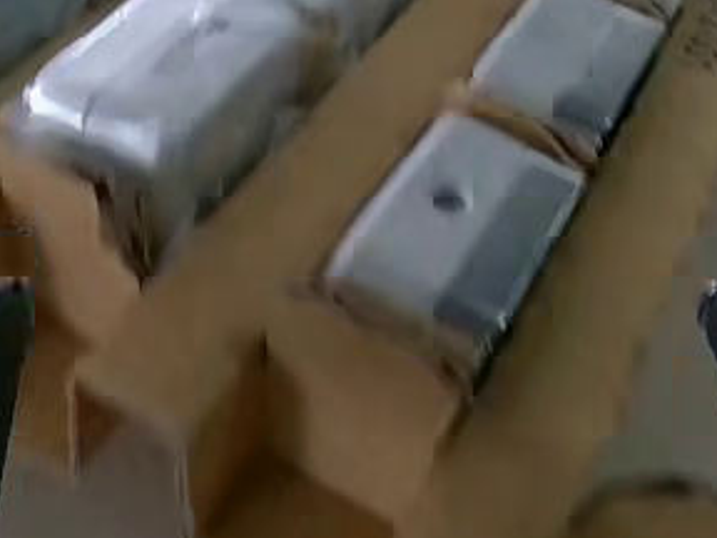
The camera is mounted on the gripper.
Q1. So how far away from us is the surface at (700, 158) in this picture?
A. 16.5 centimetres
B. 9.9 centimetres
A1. A.

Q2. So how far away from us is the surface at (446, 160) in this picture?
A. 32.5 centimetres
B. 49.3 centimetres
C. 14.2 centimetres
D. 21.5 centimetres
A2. C.

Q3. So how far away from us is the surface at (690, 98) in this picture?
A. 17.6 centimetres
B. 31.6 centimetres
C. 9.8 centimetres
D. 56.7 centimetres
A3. A.

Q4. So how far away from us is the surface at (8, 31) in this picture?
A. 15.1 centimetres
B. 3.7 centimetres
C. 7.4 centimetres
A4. A.

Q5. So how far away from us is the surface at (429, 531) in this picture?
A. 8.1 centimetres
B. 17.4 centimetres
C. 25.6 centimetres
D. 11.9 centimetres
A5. D.

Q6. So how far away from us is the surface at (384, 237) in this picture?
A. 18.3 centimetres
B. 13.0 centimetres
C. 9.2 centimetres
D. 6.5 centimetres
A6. B.

